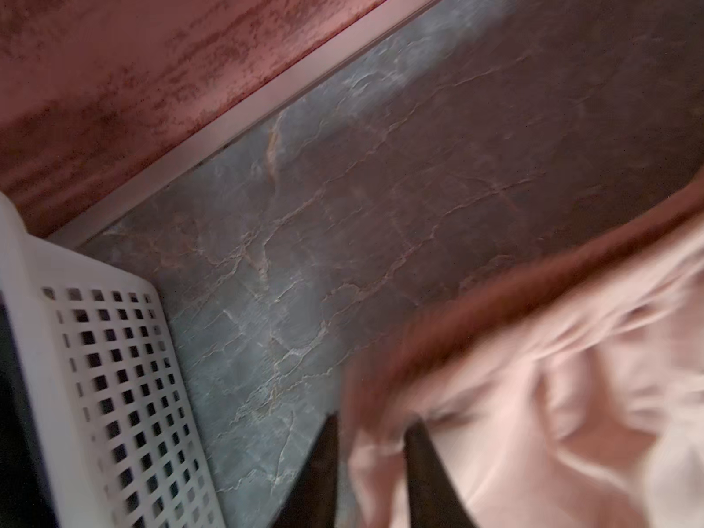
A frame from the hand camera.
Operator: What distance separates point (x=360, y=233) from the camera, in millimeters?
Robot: 202
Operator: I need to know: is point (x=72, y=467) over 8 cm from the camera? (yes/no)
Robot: Yes.
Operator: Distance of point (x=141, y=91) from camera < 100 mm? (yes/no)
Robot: No.
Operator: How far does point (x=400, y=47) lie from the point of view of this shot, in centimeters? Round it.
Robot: 20
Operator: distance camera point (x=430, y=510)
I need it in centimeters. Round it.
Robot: 6
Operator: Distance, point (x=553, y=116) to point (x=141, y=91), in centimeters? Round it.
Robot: 26
